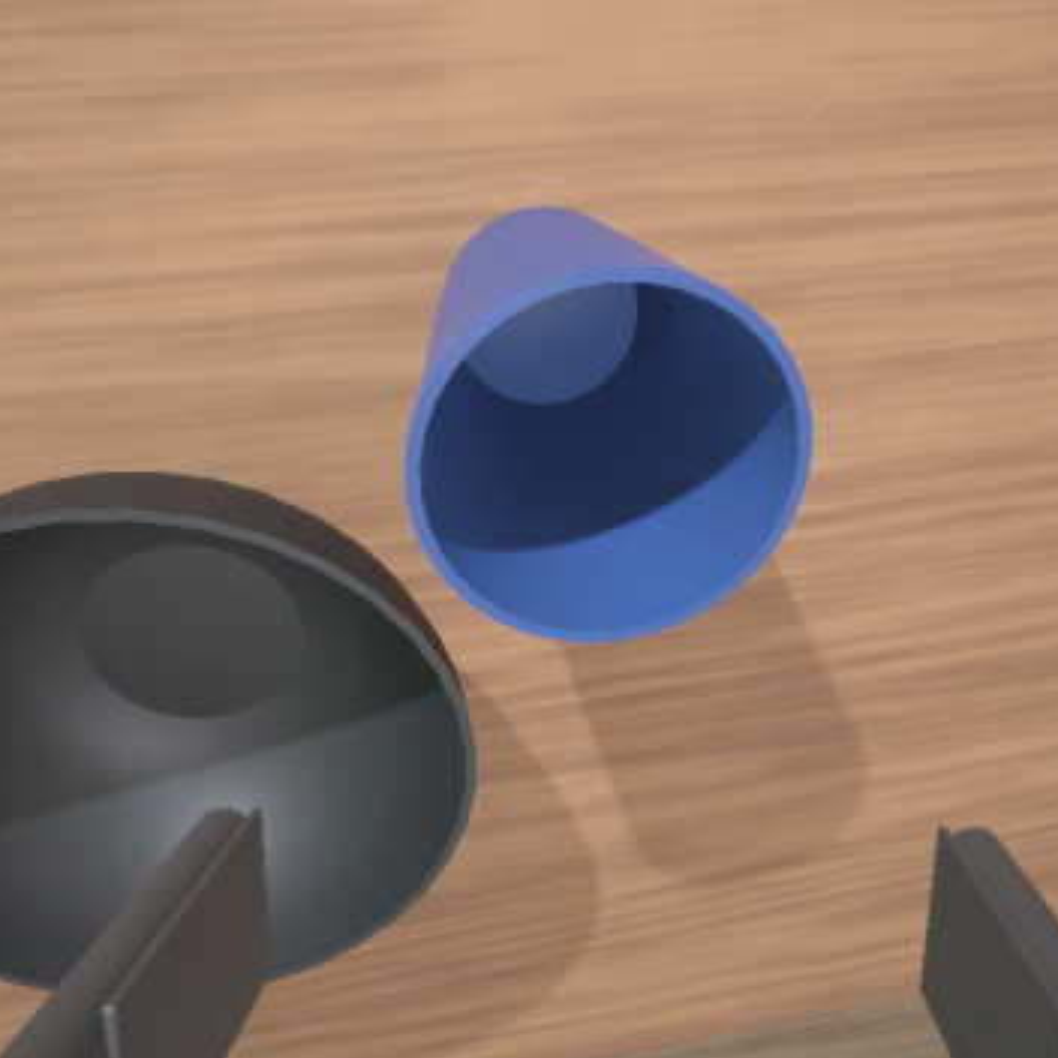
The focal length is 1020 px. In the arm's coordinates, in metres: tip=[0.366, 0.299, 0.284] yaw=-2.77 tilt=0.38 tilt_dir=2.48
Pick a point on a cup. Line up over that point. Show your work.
Cup: at (599, 434)
Spot straight below the gripper: (464, 314)
Gap right in the picture ≈ 0.035 m
Gap up in the picture ≈ -0.029 m
Picture right, in the arm's axes = (cos(yaw), sin(yaw)) = (cos(-2.77), sin(-2.77)) = (-0.932, -0.363)
Picture up, in the arm's axes = (-sin(yaw), cos(yaw)) = (0.363, -0.932)
Move = gap right × picture right + gap up × picture up = 0.035 × (-0.932, -0.363) + (-0.029) × (0.363, -0.932) = (-0.043, 0.014) m
New position = tip + move = (0.366, 0.299) + (-0.043, 0.014) = (0.323, 0.313) m
Length of the move = √((-0.043)² + 0.014²) = 0.045 m
Lined up already (within 0.02 m)? 0.045 ≥ 0.02, so no
